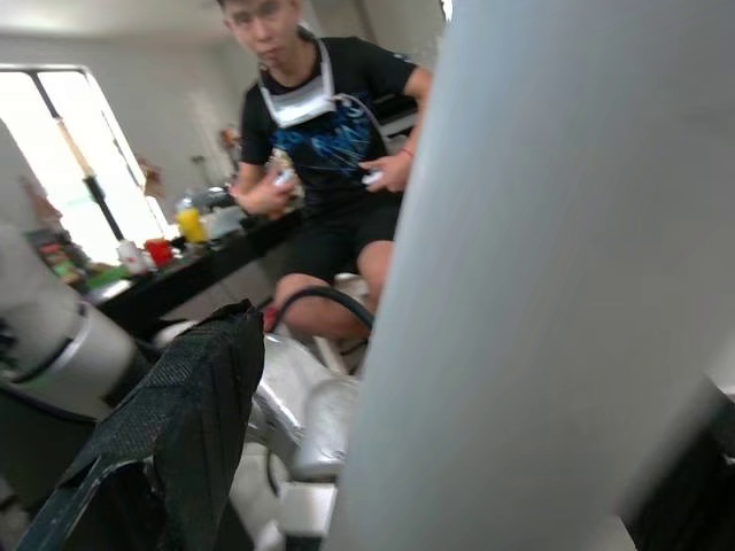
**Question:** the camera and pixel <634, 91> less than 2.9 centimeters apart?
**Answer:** No.

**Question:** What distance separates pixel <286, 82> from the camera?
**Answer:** 1.192 meters.

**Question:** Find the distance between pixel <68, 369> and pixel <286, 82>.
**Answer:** 1.069 meters.

